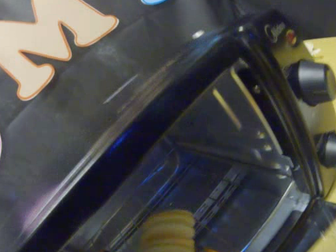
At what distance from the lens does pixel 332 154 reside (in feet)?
0.435

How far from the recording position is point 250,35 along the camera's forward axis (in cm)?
10.3

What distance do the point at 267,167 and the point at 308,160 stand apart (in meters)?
0.054

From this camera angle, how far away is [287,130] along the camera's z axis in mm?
129

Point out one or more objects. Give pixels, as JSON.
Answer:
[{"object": "black toaster oven", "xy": [154, 118]}, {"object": "wire rack", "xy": [219, 193]}]

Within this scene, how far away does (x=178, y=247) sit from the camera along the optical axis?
0.128 meters

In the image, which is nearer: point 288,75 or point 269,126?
point 288,75

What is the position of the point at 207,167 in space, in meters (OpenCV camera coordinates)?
(0.056, 0.067, 0.299)

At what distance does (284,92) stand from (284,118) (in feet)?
0.067

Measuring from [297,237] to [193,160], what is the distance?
21.0cm

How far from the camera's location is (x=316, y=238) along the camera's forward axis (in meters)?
0.135

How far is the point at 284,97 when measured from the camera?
0.116m

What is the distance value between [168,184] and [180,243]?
182 millimetres

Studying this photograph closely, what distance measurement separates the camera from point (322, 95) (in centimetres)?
10.9

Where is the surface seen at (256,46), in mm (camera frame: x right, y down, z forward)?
(47, -51, 103)

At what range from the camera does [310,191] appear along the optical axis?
15.2 centimetres
